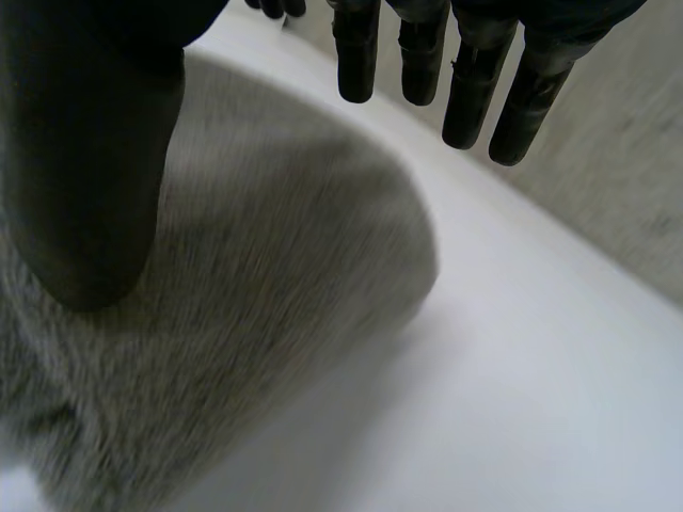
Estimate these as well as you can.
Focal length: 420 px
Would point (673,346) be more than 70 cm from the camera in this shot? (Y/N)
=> N
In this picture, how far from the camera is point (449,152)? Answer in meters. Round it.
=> 0.65
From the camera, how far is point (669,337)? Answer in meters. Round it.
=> 0.45
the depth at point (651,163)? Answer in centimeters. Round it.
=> 53
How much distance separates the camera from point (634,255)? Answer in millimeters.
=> 557
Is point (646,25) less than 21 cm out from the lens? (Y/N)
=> N
